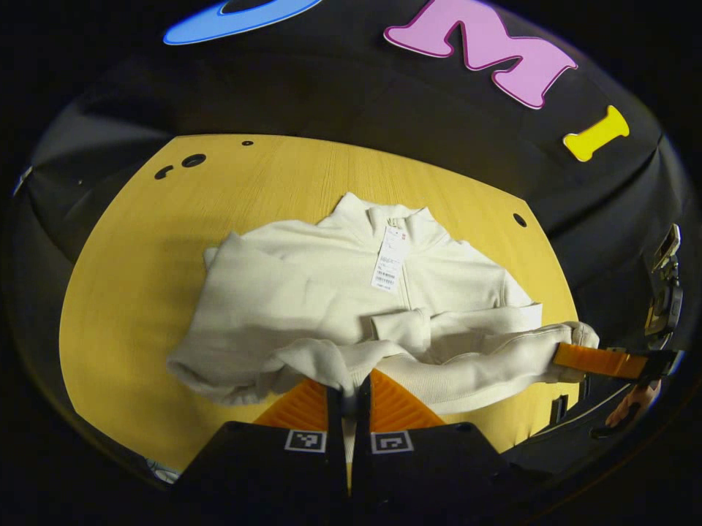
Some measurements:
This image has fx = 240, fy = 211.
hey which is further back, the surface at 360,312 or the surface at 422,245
The surface at 422,245
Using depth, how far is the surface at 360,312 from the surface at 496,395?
Approximately 8.4 inches
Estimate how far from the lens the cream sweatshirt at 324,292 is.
Approximately 12.4 inches
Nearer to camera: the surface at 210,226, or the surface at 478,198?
The surface at 210,226
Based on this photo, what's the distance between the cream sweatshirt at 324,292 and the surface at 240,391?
Approximately 7.2 inches
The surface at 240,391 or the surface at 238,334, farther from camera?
The surface at 238,334
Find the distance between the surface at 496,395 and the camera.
Approximately 5.6 inches
